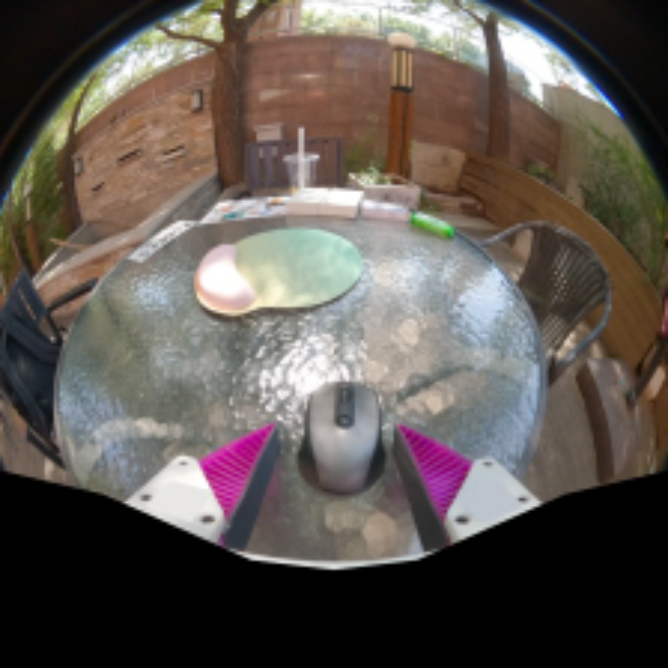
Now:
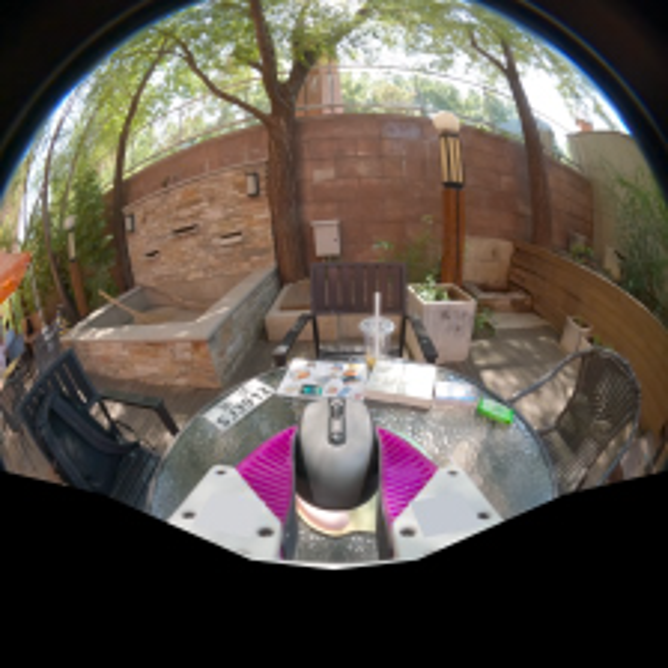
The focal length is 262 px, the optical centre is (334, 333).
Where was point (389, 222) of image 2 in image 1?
[334, 125]
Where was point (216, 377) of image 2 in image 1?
hidden
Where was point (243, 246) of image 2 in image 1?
[185, 158]
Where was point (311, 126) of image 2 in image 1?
[262, 47]
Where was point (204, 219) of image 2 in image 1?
[147, 141]
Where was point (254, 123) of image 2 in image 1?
[205, 52]
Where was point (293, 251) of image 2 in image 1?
[235, 156]
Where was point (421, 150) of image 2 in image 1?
[374, 65]
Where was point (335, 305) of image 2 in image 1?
[270, 180]
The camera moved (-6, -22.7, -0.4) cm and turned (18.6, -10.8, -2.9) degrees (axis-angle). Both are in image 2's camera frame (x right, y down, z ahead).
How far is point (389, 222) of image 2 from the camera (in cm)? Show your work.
Match in image 1: (334, 125)
Lens distortion: too large to triangulate
Depth ≈ 314.1 cm
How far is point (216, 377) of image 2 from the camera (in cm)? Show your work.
Match in image 1: hidden, so can't triangulate
Depth ≈ 175.1 cm
